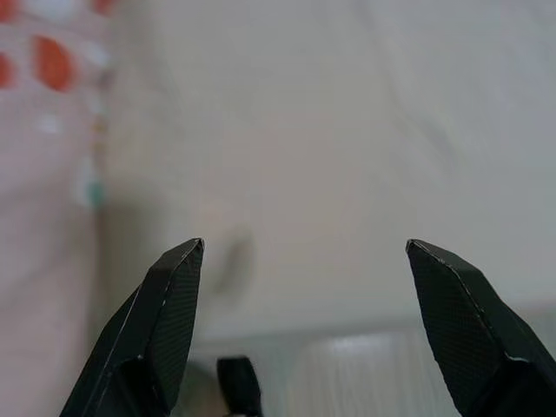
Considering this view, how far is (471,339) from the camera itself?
0.246ft

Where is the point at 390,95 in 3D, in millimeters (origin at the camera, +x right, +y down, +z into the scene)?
(113, -110, 355)

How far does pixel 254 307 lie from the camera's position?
302 millimetres

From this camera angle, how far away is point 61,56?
0.776 feet

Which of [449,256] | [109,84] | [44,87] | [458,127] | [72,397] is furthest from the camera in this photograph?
[458,127]

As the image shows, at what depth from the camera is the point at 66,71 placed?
9.40 inches

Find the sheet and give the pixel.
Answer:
(330, 156)

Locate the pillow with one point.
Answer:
(43, 173)

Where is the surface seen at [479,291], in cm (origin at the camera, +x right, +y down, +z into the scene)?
(4.5, 1.9, 7.8)

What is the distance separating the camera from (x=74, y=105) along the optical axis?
0.802ft

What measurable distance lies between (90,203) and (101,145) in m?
0.049

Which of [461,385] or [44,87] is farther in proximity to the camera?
[44,87]

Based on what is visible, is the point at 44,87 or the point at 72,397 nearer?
the point at 72,397

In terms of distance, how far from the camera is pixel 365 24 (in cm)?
37.1

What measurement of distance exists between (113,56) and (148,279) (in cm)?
28.1

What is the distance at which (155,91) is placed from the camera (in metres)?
0.330

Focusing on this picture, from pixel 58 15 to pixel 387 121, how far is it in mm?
283

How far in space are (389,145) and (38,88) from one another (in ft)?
0.939

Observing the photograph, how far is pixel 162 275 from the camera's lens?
0.084 metres
